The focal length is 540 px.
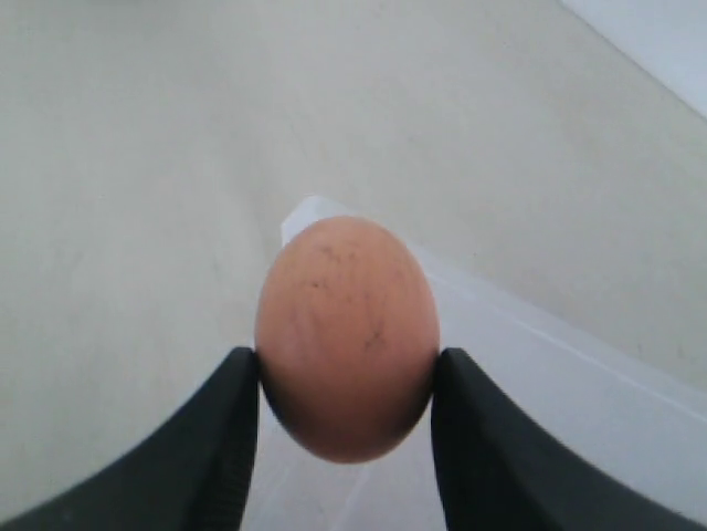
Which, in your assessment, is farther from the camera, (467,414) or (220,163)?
(220,163)

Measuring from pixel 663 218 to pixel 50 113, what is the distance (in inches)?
13.79

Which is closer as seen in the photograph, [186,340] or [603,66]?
[186,340]

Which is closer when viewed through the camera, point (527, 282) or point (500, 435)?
point (500, 435)

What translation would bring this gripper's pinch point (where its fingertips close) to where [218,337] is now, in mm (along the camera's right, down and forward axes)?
(-56, 9, 112)

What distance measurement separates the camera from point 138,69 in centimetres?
34.9

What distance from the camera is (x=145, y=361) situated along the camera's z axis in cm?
22.3

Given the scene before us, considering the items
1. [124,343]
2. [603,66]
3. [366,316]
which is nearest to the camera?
[366,316]

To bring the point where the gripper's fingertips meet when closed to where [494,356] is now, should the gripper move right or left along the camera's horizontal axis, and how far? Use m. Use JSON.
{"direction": "right", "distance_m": 0.061}

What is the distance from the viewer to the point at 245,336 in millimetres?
233

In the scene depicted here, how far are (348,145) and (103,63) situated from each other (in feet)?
0.554

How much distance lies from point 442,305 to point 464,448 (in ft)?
0.532

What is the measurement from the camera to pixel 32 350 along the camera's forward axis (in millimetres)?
224

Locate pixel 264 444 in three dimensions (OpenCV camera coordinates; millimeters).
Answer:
(-17, 39, 105)

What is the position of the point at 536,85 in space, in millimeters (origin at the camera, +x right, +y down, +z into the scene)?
(126, -107, 374)

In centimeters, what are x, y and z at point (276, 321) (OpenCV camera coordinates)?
(-1.5, 1.5, 10.5)

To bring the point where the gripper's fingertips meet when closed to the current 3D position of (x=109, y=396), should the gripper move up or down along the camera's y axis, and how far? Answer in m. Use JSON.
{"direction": "down", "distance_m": 0.028}

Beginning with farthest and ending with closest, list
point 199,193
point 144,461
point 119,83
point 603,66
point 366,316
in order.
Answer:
point 603,66
point 119,83
point 199,193
point 366,316
point 144,461

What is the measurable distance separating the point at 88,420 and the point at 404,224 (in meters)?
0.166

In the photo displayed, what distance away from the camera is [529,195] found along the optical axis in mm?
304

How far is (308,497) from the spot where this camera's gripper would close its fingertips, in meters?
0.098

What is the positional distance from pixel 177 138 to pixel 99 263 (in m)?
0.091

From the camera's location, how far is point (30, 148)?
0.297 metres

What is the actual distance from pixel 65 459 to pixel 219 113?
0.203 m

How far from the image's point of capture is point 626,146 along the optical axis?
340 mm

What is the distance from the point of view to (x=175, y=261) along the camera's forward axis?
25.6 centimetres

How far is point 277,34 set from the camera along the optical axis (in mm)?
388
